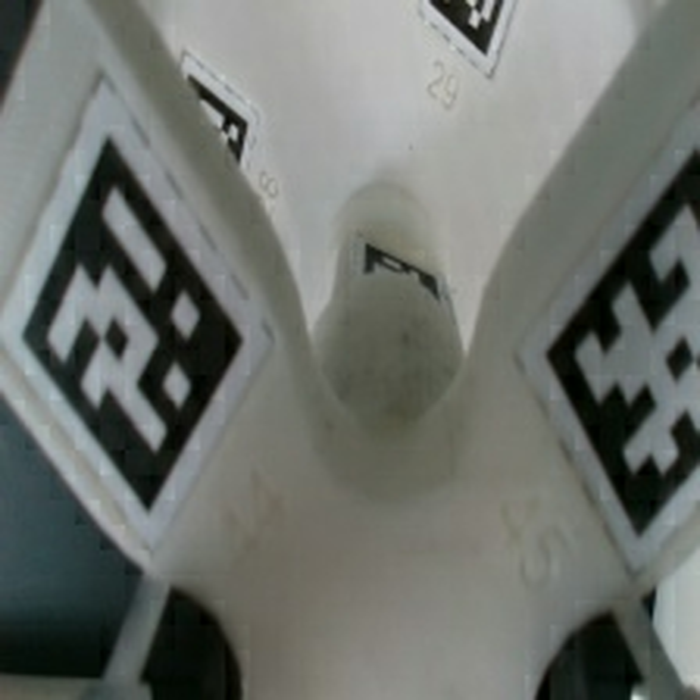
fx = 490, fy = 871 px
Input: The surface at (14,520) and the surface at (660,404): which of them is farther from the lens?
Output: the surface at (14,520)
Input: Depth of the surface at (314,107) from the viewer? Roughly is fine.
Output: 16 centimeters
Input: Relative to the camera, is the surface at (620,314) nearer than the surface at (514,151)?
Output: yep
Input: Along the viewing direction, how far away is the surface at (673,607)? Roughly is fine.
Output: 17 centimeters
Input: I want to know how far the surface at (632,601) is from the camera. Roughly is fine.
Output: 7 centimeters
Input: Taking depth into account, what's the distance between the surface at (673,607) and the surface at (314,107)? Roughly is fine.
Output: 16 centimeters
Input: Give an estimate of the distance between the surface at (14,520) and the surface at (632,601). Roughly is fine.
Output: 22 centimeters
